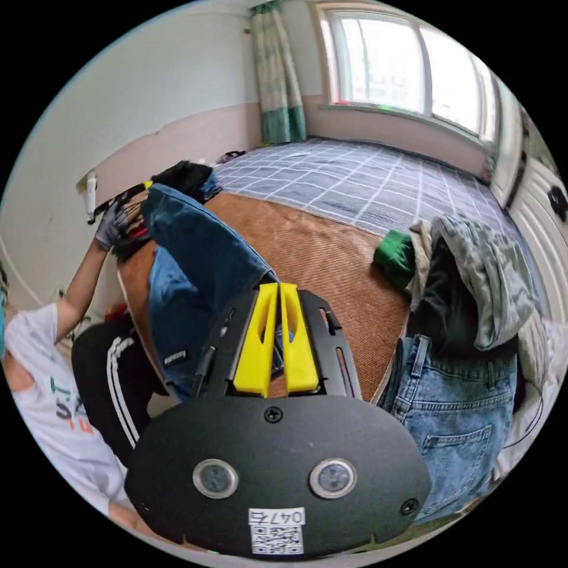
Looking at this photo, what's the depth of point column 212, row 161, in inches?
55.6 in

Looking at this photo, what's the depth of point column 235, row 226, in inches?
25.3 in

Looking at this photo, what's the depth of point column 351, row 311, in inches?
14.9 in

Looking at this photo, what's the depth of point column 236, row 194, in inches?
32.1 in

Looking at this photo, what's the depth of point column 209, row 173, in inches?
29.1 in

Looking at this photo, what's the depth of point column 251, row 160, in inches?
49.3 in

